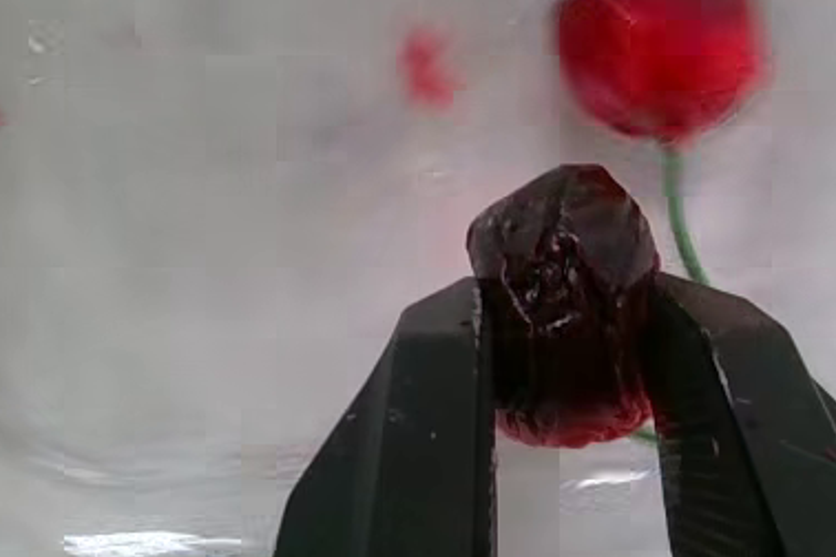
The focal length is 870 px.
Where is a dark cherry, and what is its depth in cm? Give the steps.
Location: (556, 281)
Endpoints: (549, 173), (595, 443)
Size in the image = sqrt((595 - 549)^2 + (443 - 173)^2) = 274 px
Physical size: about 3.1 cm
Distance from the camera = focal length * physical size / size in the image = 870 * 3.1 / 274 = 9.8 cm
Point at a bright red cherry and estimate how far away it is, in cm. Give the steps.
Location: (660, 32)
Endpoints: (620, 133), (764, 38)
Size in the image = sqrt((764 - 620)^2 + (133 - 38)^2) = 173 px
Physical size: about 2.8 cm
Distance from the camera = focal length * physical size / size in the image = 870 * 2.8 / 173 = 14.1 cm
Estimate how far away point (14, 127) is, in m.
0.12
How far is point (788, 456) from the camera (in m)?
0.07
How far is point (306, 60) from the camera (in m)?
0.13
